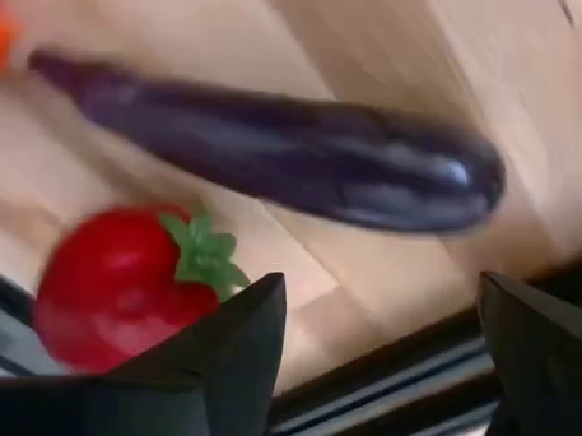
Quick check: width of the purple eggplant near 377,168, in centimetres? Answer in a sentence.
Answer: For the purple eggplant near 377,168, the width is 3.5 centimetres.
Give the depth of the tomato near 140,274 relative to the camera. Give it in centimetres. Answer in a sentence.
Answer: The camera sees the tomato near 140,274 at a depth of 14.0 centimetres.
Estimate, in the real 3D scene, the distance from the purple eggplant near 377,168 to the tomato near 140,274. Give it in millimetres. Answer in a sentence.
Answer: The distance of the purple eggplant near 377,168 from the tomato near 140,274 is about 88 millimetres.
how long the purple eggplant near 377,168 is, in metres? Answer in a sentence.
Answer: The estimate for the length of the purple eggplant near 377,168 is 0.149 metres.
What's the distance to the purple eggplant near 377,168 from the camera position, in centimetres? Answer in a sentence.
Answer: The distance from the camera to the purple eggplant near 377,168 is 13.3 centimetres.
